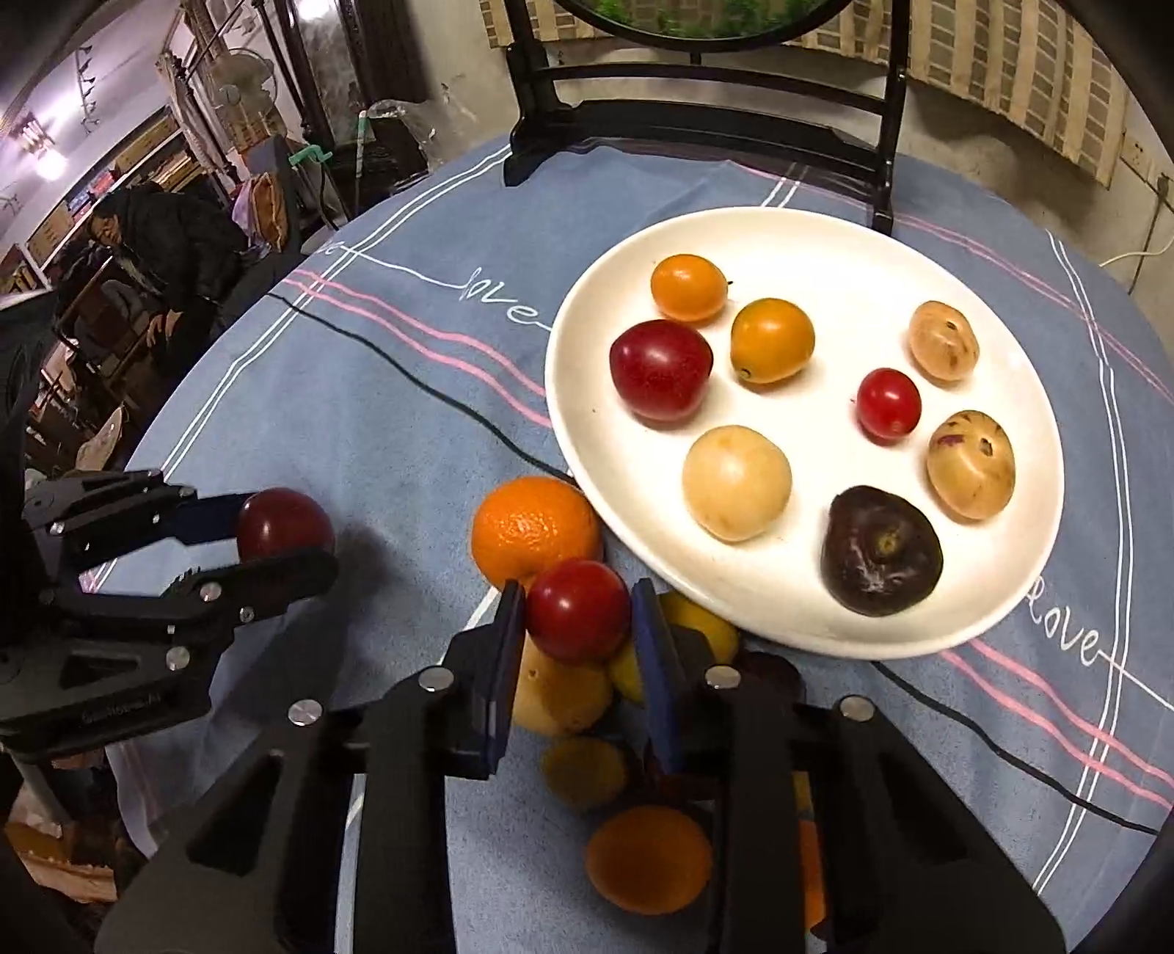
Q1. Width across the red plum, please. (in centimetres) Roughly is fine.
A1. 4

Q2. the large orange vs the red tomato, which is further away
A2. large orange

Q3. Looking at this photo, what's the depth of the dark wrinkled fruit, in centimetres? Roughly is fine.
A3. 12

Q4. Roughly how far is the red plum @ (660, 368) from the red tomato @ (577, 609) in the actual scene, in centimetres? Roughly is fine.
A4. 10

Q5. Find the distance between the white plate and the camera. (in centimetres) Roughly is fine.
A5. 21

